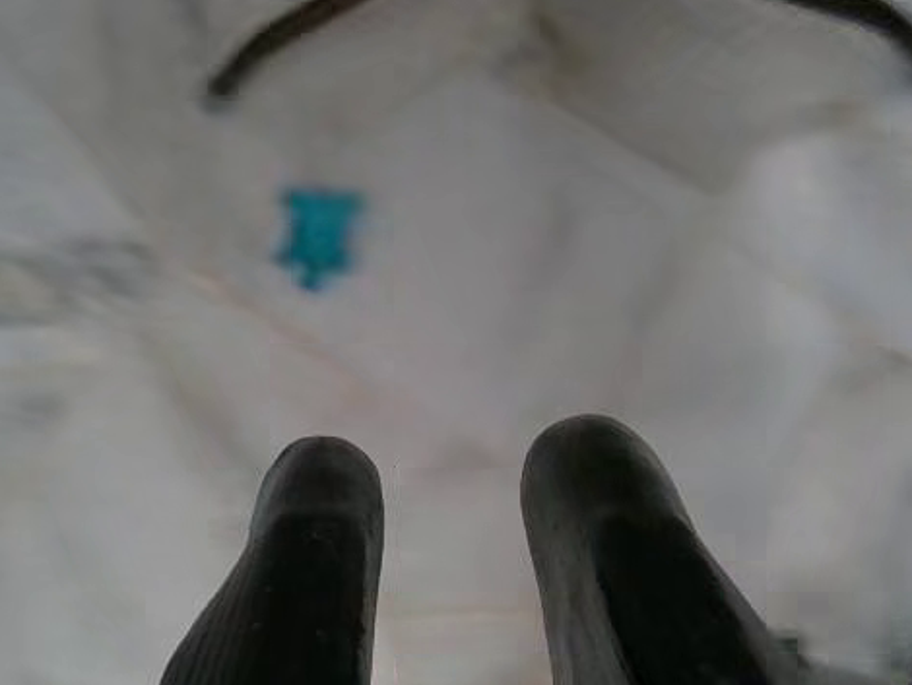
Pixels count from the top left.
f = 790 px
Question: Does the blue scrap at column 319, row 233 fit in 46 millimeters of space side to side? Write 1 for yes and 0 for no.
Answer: 0

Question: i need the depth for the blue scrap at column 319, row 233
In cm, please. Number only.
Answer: 67.4

